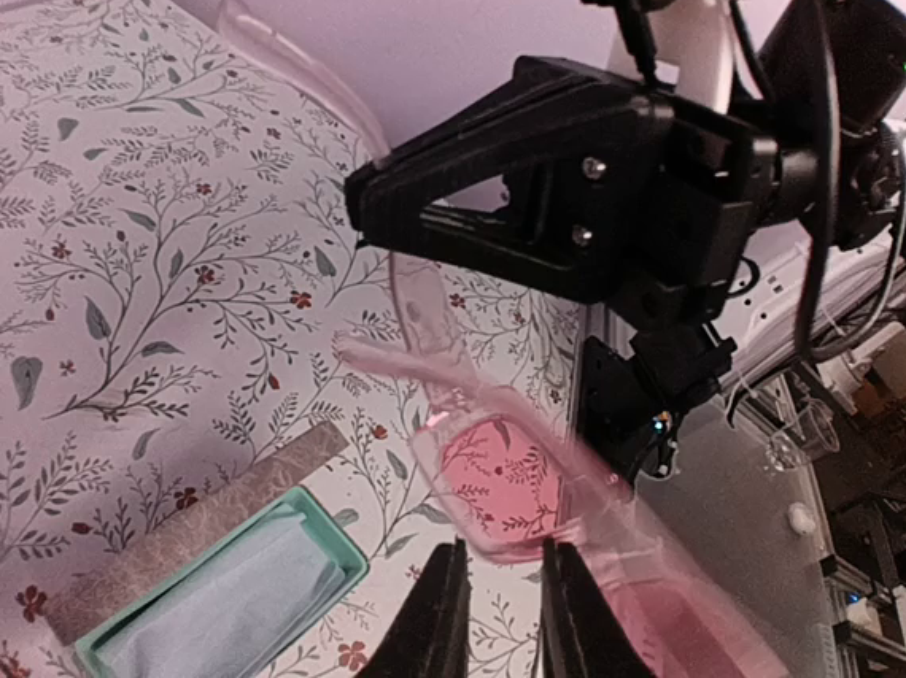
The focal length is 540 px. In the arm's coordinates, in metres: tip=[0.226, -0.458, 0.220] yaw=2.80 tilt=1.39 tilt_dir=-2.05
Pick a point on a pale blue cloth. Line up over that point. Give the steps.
Pale blue cloth: at (234, 613)
Where the gripper would land: (247, 667)
Error right in the image ≈ -0.012 m
Error up in the image ≈ 0.027 m
Image right, in the arm's axes = (cos(yaw), sin(yaw)) = (cos(2.80), sin(2.80)) = (-0.942, 0.335)
Image up, in the arm's axes = (-sin(yaw), cos(yaw)) = (-0.335, -0.942)
Move = error right × image right + error up × image up = -0.012 × (-0.942, 0.335) + 0.027 × (-0.335, -0.942) = (0.002, -0.029) m
New position = tip + move = (0.226, -0.458) + (0.002, -0.029) = (0.228, -0.487) m
Length of the move = √(0.002² + (-0.029)²) = 0.029 m
Lined up to begin with (within 0.02 m)? 0.029 ≥ 0.02, so no
